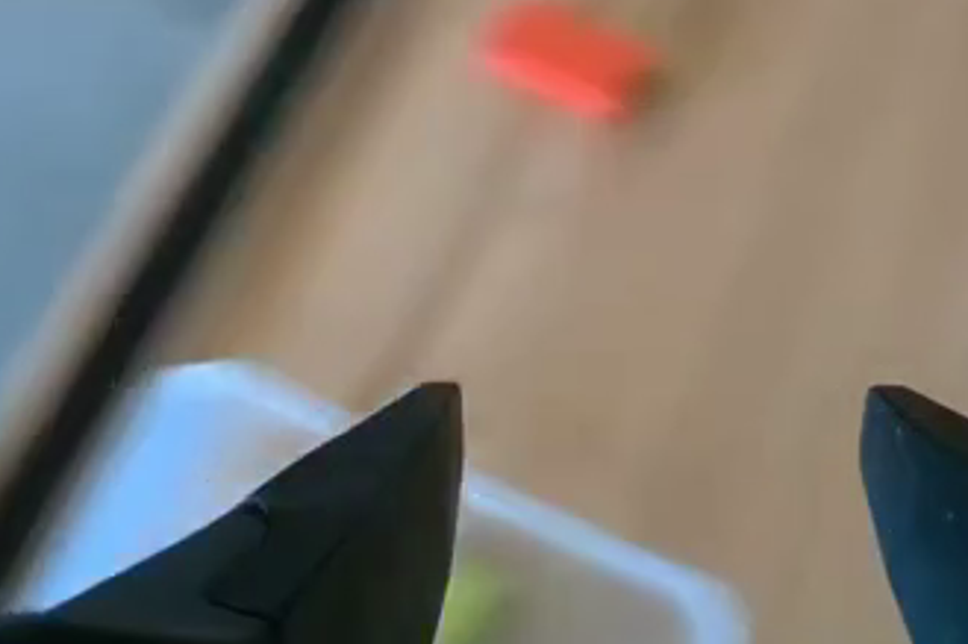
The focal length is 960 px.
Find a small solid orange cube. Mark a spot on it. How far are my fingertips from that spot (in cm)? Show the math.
Where the fingertips would meet: pixel (680, 433), depth ≈ 11.0 cm
Small solid orange cube: pixel (557, 54), depth ≈ 37.1 cm
Ahead = object depth − fingertip depth = 37.1 − 11.0 = 26.1 cm
Right of the fingertips ≈ -2.3 cm
Down from the fingertips ≈ -10.2 cm
Total distance = √(ahead² + right² + down²) = √(26.1² + (-2.3)² + (-10.2)²) = 28.1 cm
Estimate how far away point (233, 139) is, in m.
0.371
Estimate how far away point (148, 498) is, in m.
0.297
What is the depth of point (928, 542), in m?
0.091
